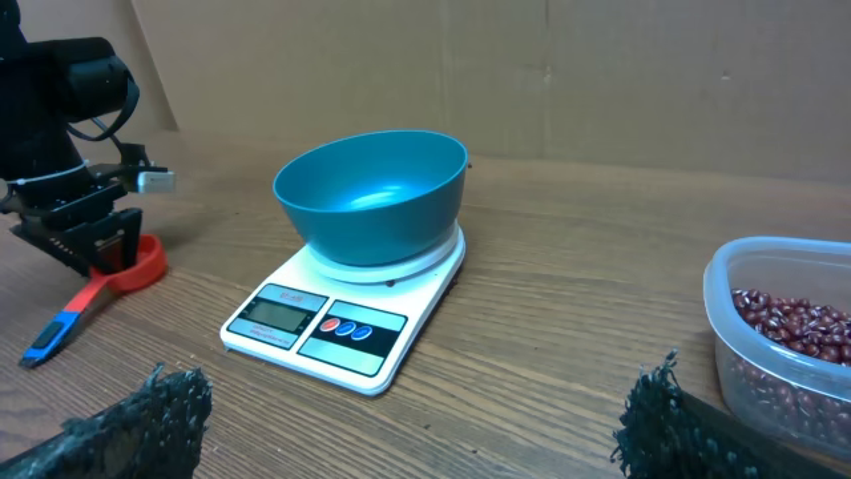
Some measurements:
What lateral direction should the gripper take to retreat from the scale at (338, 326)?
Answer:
Right.
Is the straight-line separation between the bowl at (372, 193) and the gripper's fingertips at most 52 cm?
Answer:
Yes.
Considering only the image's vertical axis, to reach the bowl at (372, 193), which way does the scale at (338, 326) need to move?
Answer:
Up.
